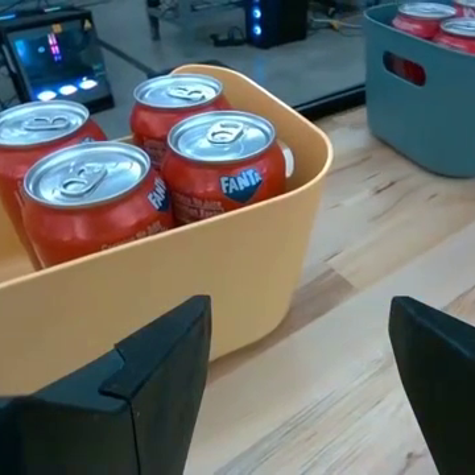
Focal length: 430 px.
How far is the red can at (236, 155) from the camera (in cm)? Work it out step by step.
Physical size ≈ 6.3 cm
Opposite edges: (165, 178), (276, 143)
Size in the image = √((276 − 165)² + (178 − 143)²) = 116 px
Distance from the camera = focal length × physical size ÷ size in the image = 430 × 6.3 ÷ 116 = 23.4 cm
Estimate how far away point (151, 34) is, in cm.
394.9
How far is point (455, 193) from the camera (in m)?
0.40
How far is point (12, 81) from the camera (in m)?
2.57
